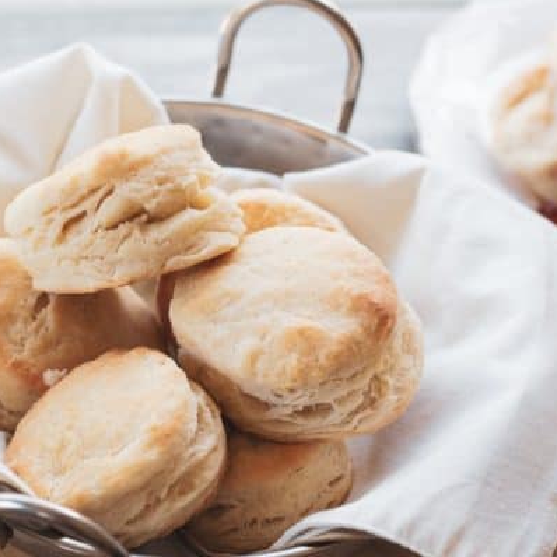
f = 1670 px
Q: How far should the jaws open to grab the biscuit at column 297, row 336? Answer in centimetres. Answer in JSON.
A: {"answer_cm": 7.2}
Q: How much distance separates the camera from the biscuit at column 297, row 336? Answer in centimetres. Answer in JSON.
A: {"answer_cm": 45.2}
